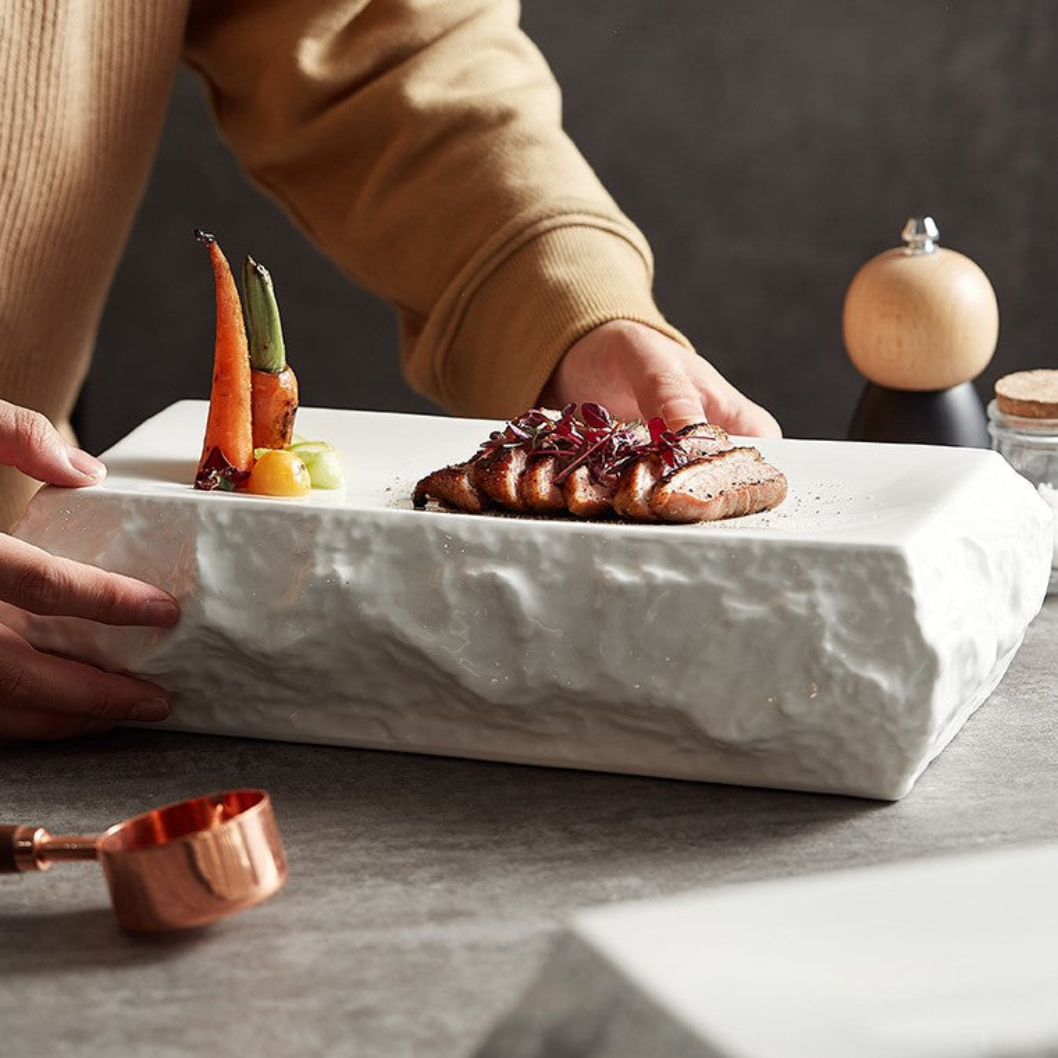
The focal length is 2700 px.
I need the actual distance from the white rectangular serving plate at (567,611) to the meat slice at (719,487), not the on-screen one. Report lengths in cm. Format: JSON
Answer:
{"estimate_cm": 6.9}
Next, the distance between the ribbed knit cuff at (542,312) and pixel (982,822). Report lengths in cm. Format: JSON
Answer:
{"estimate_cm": 35.4}
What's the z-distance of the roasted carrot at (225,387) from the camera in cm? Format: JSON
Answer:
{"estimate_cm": 95.6}
